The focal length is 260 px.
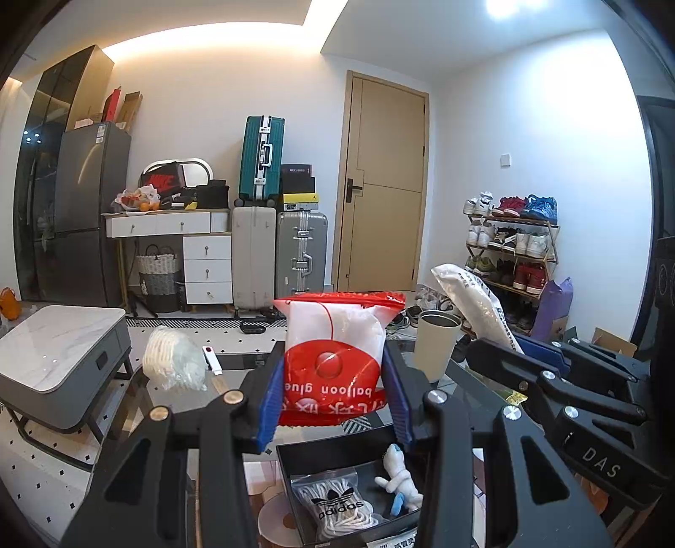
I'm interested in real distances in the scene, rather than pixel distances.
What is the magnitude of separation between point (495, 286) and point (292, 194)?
1517 mm

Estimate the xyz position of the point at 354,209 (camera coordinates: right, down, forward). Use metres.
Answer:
(0.166, -0.634, 2.276)

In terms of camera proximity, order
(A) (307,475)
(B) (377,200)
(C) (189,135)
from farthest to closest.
(B) (377,200)
(C) (189,135)
(A) (307,475)

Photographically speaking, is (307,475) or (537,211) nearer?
(307,475)

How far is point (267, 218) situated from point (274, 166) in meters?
0.370

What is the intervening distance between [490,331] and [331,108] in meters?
2.404

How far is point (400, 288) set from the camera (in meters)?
2.658

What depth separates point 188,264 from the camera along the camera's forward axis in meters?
1.537

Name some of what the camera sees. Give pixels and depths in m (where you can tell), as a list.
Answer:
- small white plush toy (401, 481): 0.211 m
- grey side table (59, 350)
- glass table (236, 363)
- shoe rack (511, 249): 1.283 m
- cream tumbler (435, 346): 0.428 m
- open black box (295, 460): 0.227 m

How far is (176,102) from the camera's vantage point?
151.8cm

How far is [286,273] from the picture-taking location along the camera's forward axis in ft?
5.682

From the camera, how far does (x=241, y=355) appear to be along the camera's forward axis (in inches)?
19.99

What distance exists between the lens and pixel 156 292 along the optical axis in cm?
154.7

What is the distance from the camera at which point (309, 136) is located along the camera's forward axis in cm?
197.3

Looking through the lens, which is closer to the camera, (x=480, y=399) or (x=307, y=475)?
(x=307, y=475)

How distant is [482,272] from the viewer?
155.4cm

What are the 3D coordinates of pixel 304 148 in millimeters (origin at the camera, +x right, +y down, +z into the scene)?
(-266, -1120, 1991)

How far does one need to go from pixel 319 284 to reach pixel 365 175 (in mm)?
1119
